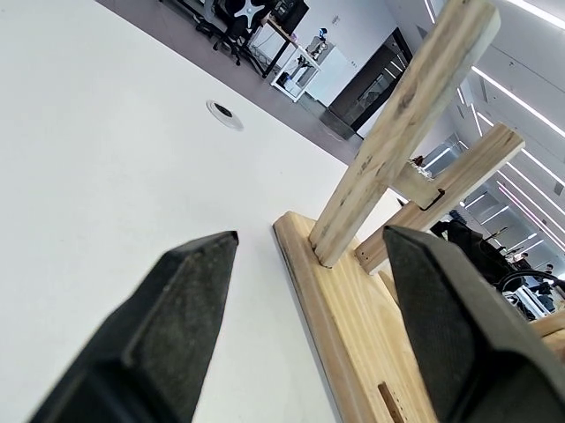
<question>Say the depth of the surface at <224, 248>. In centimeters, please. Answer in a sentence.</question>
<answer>Relative to the camera, the surface at <224, 248> sits at a depth of 9.0cm.</answer>
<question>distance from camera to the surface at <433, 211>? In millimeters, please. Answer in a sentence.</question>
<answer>The z-distance from the camera to the surface at <433, 211> is 281mm.</answer>
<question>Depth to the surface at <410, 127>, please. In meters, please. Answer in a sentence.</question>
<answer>From the viewpoint of this photo, the surface at <410, 127> is 0.217m away.</answer>
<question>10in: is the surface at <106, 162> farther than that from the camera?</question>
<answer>No.</answer>
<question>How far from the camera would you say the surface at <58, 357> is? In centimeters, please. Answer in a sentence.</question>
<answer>The range from the camera to the surface at <58, 357> is 11.4cm.</answer>
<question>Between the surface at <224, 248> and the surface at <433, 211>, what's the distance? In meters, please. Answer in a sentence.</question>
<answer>The real-world distance between the surface at <224, 248> and the surface at <433, 211> is approximately 0.255m.</answer>
